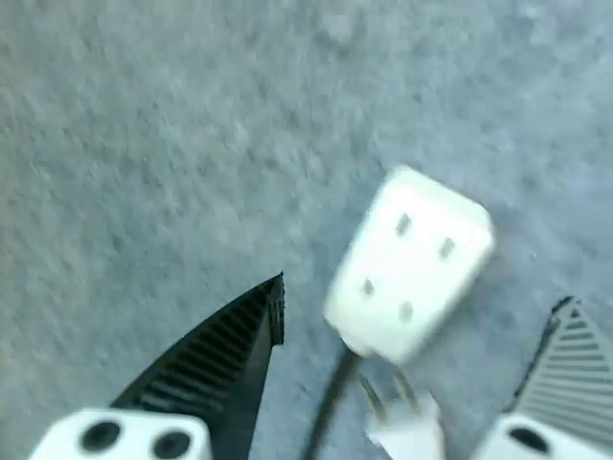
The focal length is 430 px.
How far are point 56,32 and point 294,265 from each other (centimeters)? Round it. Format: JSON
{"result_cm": 11}
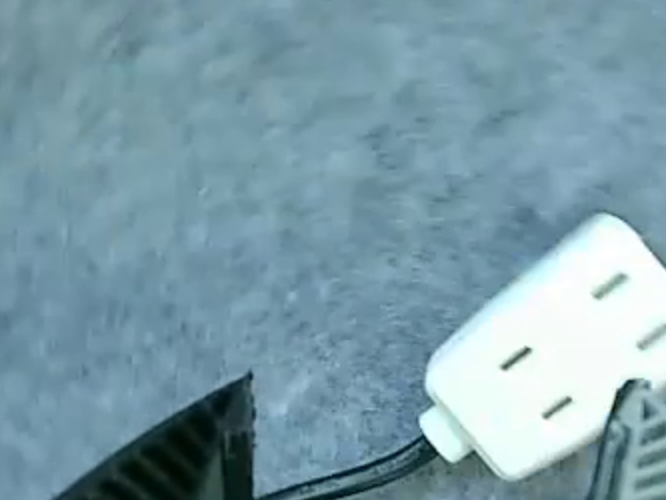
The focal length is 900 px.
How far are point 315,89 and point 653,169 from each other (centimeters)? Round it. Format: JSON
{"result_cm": 7}
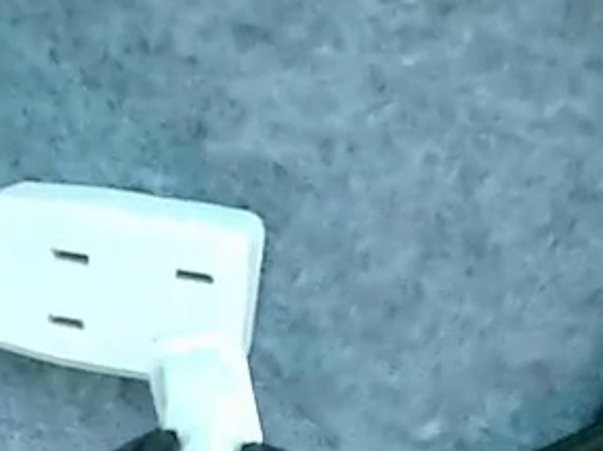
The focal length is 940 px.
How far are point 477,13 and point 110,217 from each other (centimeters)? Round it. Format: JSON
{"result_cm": 7}
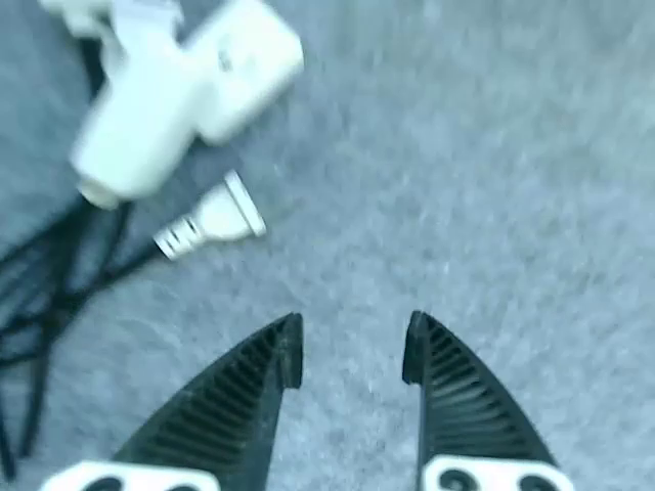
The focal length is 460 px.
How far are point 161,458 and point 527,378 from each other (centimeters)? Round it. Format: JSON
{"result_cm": 16}
